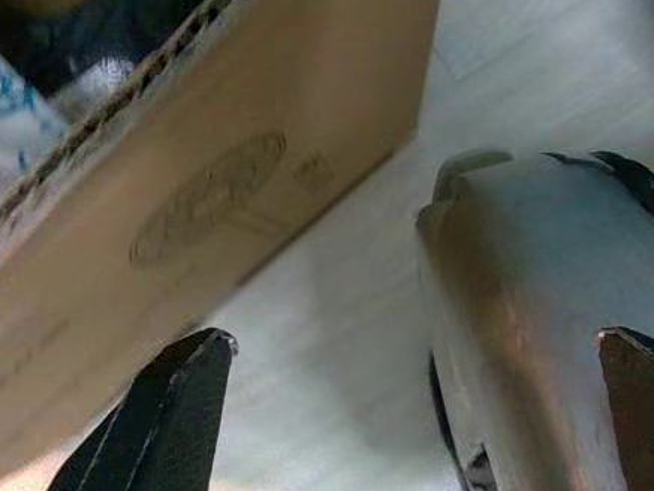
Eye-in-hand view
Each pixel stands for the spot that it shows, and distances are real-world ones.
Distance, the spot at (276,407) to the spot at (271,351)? 4.4 centimeters.
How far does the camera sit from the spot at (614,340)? 10.5 centimeters.
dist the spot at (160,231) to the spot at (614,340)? 18.3 centimeters.
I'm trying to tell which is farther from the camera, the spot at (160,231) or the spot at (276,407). The spot at (276,407).
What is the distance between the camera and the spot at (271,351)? 47.0 centimeters.
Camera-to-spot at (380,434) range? 46.1 centimeters.
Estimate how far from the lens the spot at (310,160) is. 30.1 centimeters.
